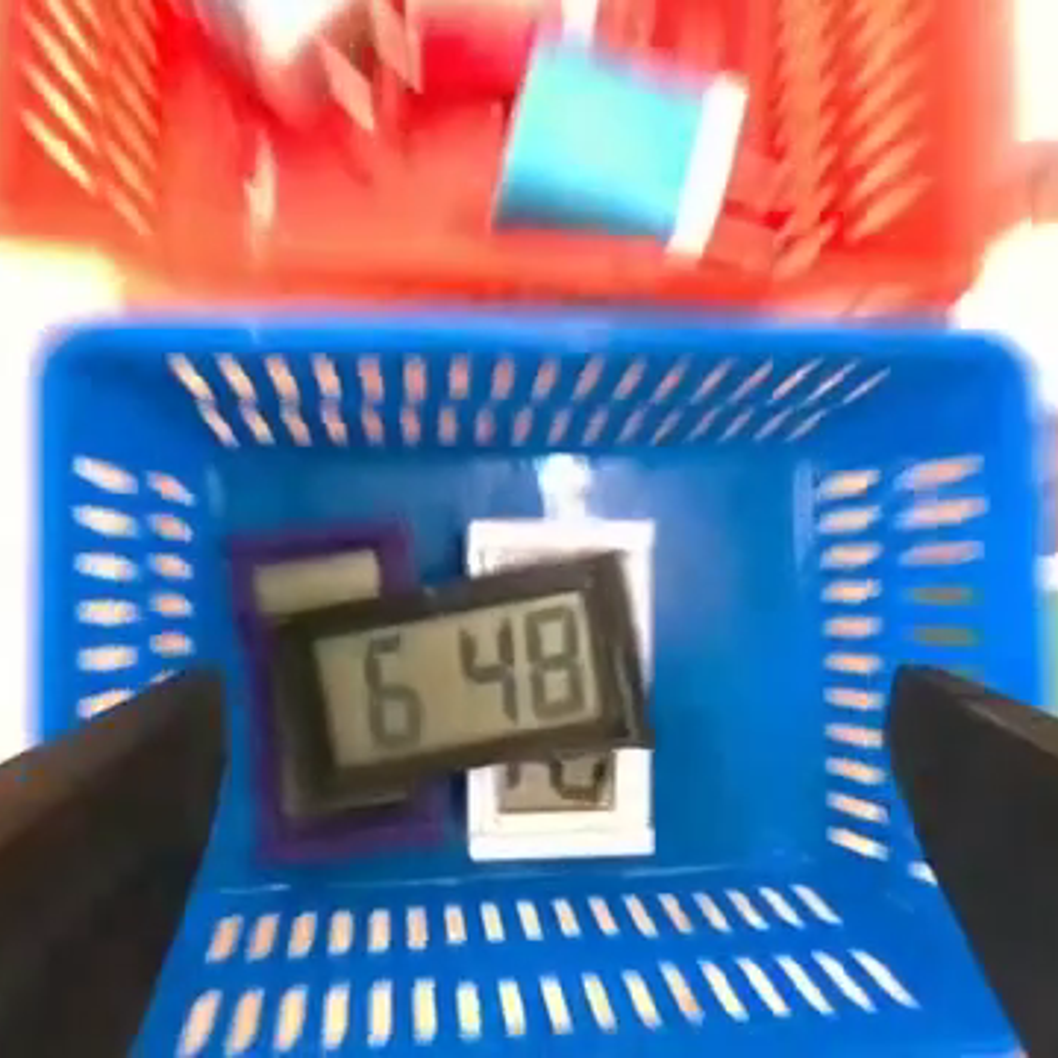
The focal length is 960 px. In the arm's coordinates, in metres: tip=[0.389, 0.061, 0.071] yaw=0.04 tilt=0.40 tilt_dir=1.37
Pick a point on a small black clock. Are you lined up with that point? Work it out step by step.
Small black clock: pixel (465, 697)
Where the gripper would land: (501, 660)
Gap right in the picture ≈ -0.006 m
Gap up in the picture ≈ -0.007 m
Picture right, in the arm's axes = (cos(yaw), sin(yaw)) = (cos(0.04), sin(0.04)) = (0.999, 0.040)
Picture up, in the arm's axes = (-sin(yaw), cos(yaw)) = (-0.040, 0.999)
Move = gap right * picture right + gap up * picture up = -0.006 * (0.999, 0.040) + (-0.007) * (-0.040, 0.999) = (-0.006, -0.007) m
Goal = tip + move = (0.389, 0.061) + (-0.006, -0.007) = (0.383, 0.054) m
Length of the move = sqrt((-0.006)^2 + (-0.007)^2) = 0.009 m
Lined up (within 0.02 m)? 0.009 < 0.02, so yes
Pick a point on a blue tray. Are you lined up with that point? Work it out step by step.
Blue tray: pixel (938, 559)
Where the gripper would land: (501, 660)
Gap right in the picture ≈ 0.079 m
Gap up in the picture ≈ 0.018 m
Picture right, in the arm's axes = (cos(yaw), sin(yaw)) = (cos(0.04), sin(0.04)) = (0.999, 0.040)
Picture up, in the arm's axes = (-sin(yaw), cos(yaw)) = (-0.040, 0.999)
Move = gap right * picture right + gap up * picture up = 0.079 * (0.999, 0.040) + 0.018 * (-0.040, 0.999) = (0.078, 0.021) m
Goal = tip + move = (0.389, 0.061) + (0.078, 0.021) = (0.467, 0.082) m
Length of the move = sqrt(0.078^2 + 0.021^2) = 0.081 m
Lined up (within 0.02 m)? 0.081 >= 0.02, so no
